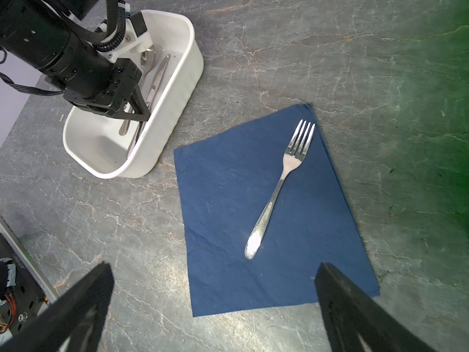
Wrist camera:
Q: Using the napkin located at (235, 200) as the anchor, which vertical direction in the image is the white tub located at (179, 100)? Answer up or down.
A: Up
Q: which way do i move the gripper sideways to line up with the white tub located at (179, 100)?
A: Left
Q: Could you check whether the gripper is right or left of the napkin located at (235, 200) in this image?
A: Left
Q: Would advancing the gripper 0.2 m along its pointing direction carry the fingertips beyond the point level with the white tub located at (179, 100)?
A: No
